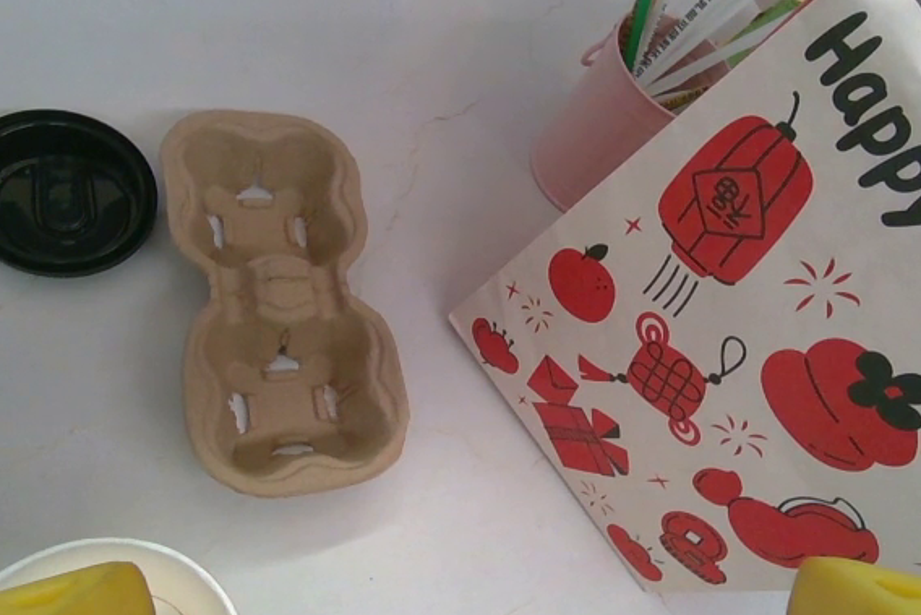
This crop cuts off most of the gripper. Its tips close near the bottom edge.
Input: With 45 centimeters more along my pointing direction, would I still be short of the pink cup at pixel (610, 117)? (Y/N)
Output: N
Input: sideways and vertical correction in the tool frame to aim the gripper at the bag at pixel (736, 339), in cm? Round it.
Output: 11 centimeters right, 3 centimeters down
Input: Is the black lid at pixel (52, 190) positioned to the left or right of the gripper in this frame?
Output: left
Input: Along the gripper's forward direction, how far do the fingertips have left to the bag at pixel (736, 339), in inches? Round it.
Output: 6 inches
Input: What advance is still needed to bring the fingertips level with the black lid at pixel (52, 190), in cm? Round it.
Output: 27 centimeters
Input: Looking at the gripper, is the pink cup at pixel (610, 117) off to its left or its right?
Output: right
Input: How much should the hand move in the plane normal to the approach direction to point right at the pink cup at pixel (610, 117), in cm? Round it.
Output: 9 centimeters right, 3 centimeters up
